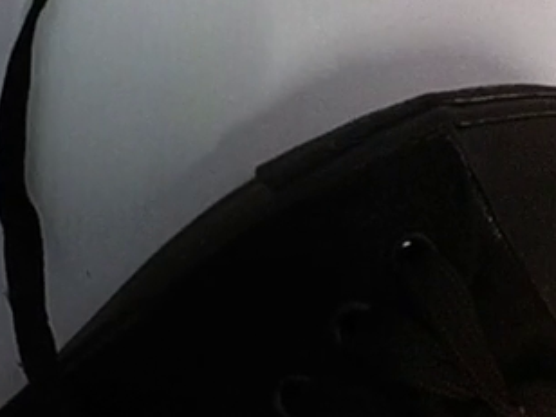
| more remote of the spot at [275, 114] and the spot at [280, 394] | The spot at [275, 114]. |
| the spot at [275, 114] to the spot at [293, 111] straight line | 0.5 cm. |
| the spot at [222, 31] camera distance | 14.2 cm. |
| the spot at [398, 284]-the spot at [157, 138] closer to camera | The spot at [398, 284]. |
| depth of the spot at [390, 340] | 11.2 cm. |
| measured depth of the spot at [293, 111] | 14.6 cm. |
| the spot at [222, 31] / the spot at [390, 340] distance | 8.0 cm. |
